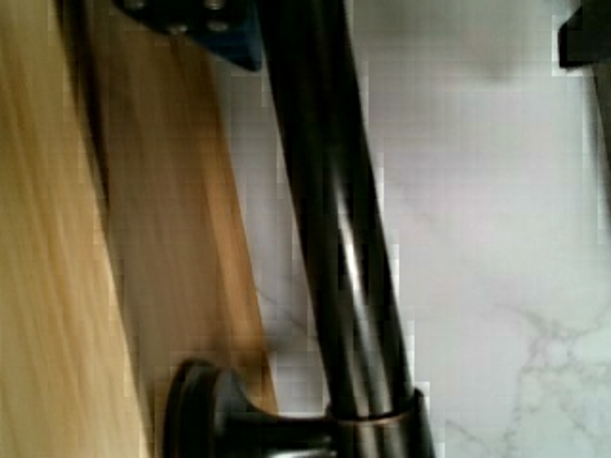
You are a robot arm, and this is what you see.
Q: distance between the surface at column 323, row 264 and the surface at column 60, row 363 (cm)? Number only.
6.3
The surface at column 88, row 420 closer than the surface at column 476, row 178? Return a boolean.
true
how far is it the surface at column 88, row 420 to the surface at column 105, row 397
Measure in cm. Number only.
0.5
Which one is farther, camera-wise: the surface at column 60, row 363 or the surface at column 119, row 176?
surface at column 119, row 176
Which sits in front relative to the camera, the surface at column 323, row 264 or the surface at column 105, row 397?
surface at column 105, row 397
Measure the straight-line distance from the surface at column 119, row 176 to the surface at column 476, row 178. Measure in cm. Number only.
14.1
